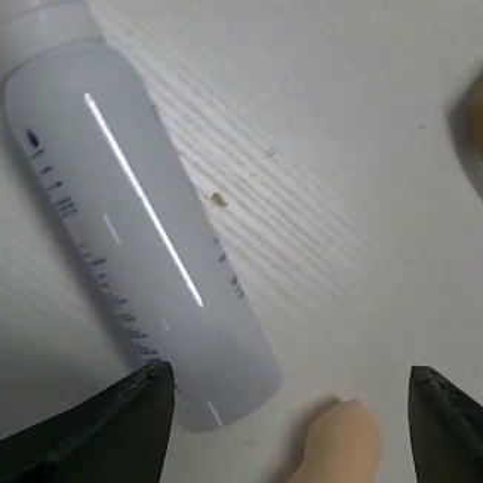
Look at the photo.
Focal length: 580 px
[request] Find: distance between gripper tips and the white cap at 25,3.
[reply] 13 centimeters
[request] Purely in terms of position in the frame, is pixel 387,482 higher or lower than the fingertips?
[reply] lower
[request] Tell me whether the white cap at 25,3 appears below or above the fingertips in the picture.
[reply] above
